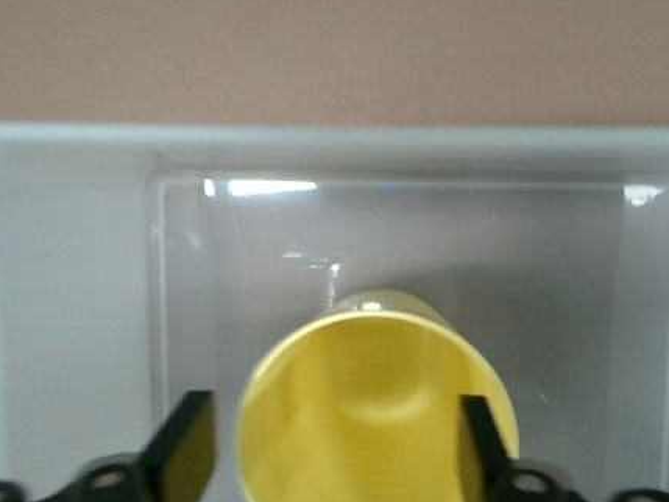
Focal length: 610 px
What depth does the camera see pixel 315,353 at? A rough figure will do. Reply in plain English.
The depth at pixel 315,353 is 0.25 m.
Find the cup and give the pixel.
371,449
